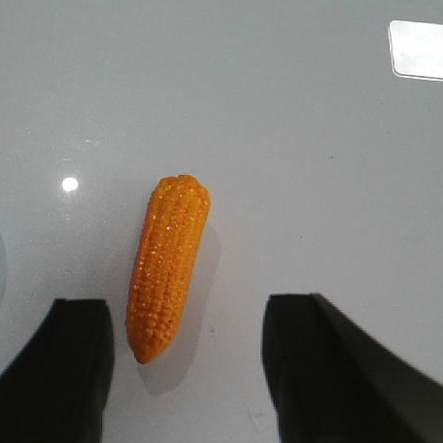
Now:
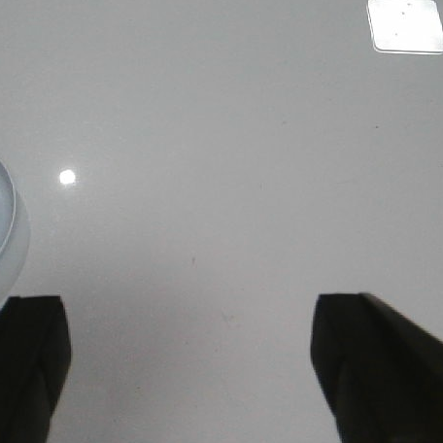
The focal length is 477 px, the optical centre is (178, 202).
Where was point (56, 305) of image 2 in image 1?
on the gripper
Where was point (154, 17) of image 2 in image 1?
[174, 16]
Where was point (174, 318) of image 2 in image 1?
[184, 401]
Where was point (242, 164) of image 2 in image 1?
[275, 199]
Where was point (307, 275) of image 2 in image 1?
hidden
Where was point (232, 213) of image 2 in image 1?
[262, 261]
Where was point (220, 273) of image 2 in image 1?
[245, 341]
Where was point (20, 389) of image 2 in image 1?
on the gripper
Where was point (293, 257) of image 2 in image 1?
hidden
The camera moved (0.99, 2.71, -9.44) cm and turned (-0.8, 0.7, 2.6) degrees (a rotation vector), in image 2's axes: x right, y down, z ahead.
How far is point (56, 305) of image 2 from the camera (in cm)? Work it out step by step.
Same point in image 1: it moves with the camera, so can't triangulate
Depth by eye ≈ 10.5 cm
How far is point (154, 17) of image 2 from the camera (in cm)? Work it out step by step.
Same point in image 1: (174, 16)
Lens distortion: small
Corrected for the turn = (174, 16) rotated by (0.8, -0.7, -2.6) degrees = (159, 9)
Disparity in y = 9 − 17 = -8 px, too small to triangulate
Depth by eye ≈ 58.5 cm
